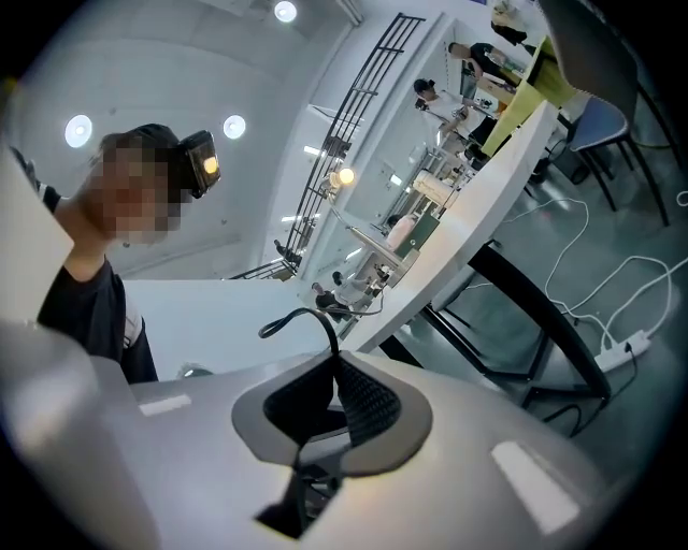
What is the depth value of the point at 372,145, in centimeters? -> 261.1 cm
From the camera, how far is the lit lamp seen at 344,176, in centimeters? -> 51.7 cm
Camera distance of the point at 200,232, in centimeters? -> 428.7 cm
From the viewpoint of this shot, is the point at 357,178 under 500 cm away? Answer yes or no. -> Yes
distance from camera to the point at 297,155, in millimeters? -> 4798 mm
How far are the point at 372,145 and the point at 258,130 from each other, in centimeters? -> 336.5 cm
